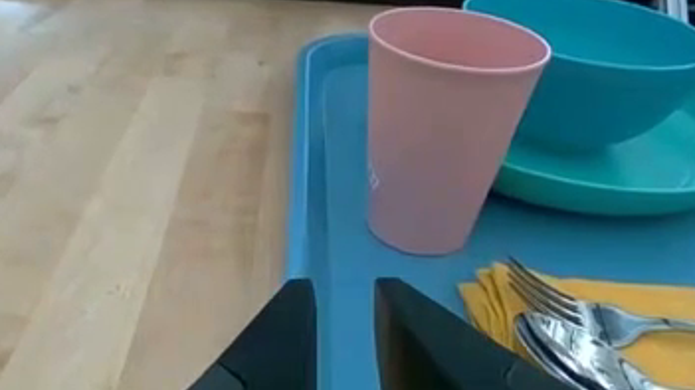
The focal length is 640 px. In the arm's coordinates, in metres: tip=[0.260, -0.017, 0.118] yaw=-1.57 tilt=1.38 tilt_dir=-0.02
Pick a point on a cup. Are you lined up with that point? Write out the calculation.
Cup: at (450, 123)
Where the gripper would land if lowered vertically: below the picture
Error right in the picture ≈ 0.071 m
Error up in the picture ≈ 0.178 m
Picture right, in the arm's axes = (cos(yaw), sin(yaw)) = (cos(-1.57), sin(-1.57)) = (0.001, -1.000)
Picture up, in the arm's axes = (-sin(yaw), cos(yaw)) = (1.000, 0.001)
Move = error right · picture right + error up · picture up = 0.071 · (0.001, -1.000) + 0.178 · (1.000, 0.001) = (0.178, -0.071) m
Goal = tip + move = (0.260, -0.017) + (0.178, -0.071) = (0.438, -0.088) m
Distance to move = √(0.178² + (-0.071)²) = 0.192 m
Lined up (within 0.02 m)? 0.192 ≥ 0.02, so no
